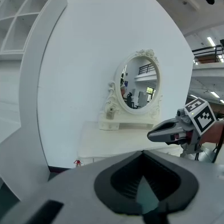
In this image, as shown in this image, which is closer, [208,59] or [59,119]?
[59,119]

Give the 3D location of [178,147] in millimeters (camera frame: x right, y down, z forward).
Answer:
(673, 386, 673)

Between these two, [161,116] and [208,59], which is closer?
[161,116]

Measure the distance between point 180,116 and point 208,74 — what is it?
12.453ft

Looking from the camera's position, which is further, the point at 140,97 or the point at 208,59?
the point at 208,59

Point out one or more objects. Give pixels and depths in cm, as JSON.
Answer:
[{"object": "bottle", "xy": [110, 114], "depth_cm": 85.0}]

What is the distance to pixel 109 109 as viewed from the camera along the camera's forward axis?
2.838 feet

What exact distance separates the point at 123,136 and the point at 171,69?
3.571ft

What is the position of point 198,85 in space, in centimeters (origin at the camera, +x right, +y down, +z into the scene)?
(455.4, -153.2, 299.1)

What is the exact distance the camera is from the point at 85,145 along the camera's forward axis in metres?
0.587

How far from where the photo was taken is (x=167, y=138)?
0.193 metres

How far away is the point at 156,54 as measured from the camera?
0.826 metres

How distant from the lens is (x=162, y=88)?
0.958 m

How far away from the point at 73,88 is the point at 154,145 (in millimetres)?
926

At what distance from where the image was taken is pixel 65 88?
32.79 inches

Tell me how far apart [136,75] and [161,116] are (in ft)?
2.270

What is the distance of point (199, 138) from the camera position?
5.62 inches
